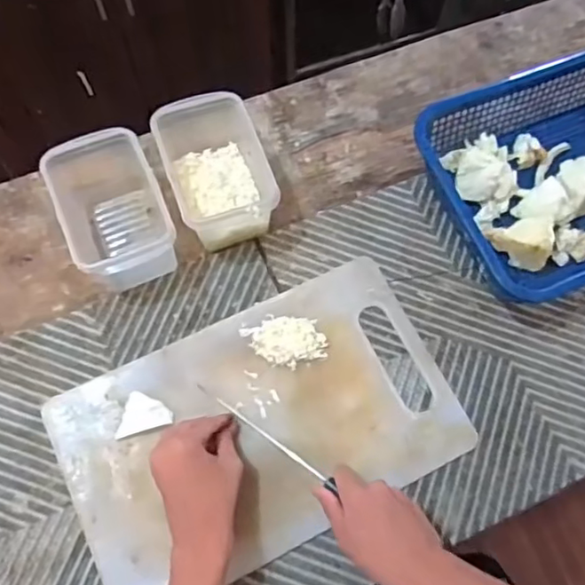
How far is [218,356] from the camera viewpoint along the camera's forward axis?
0.644m

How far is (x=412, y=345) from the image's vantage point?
0.649 m

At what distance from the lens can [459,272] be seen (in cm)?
68.7

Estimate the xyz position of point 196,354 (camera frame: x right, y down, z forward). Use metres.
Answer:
(-0.101, 0.069, 0.642)

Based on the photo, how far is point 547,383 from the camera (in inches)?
25.12

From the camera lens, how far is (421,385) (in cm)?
63.7

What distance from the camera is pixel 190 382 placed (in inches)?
24.63

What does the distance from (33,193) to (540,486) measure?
2.187 feet

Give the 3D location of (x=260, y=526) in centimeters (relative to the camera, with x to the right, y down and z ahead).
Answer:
(-3.0, 23.7, 58.5)

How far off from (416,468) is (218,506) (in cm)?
21.1

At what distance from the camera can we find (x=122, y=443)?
61.4 cm

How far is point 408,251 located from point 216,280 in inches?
8.99

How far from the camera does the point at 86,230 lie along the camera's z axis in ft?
2.365

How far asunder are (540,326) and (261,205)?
34.3cm

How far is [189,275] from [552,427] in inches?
17.27

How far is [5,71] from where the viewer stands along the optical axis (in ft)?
4.347

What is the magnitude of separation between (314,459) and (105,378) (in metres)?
0.240

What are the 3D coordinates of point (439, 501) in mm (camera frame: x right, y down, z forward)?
(155, 219, 595)
